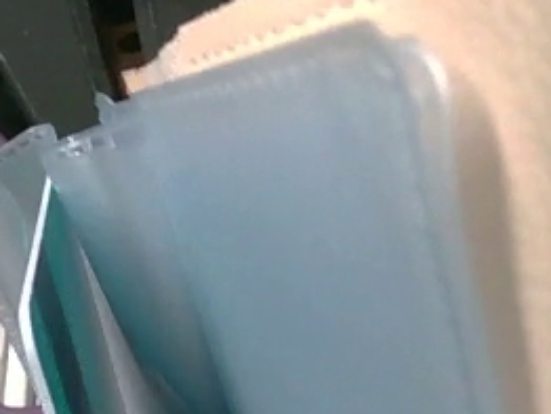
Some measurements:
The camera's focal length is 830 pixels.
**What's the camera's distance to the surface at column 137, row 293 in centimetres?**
9.0

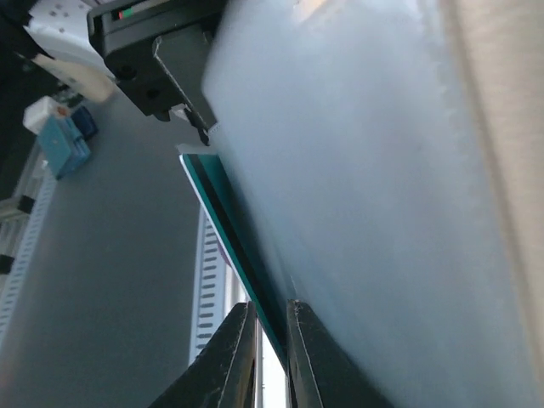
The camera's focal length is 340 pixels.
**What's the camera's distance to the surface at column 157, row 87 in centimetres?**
14.5

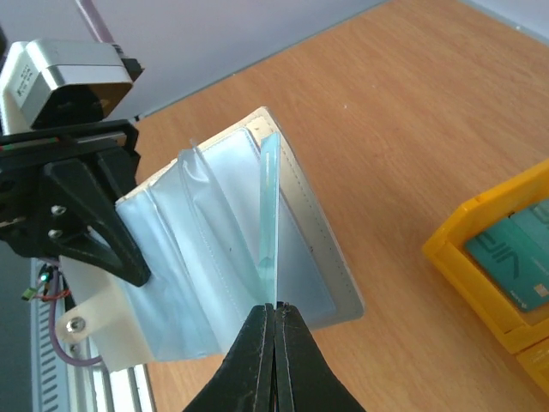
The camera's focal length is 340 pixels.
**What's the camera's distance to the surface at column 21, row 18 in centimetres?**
51.1

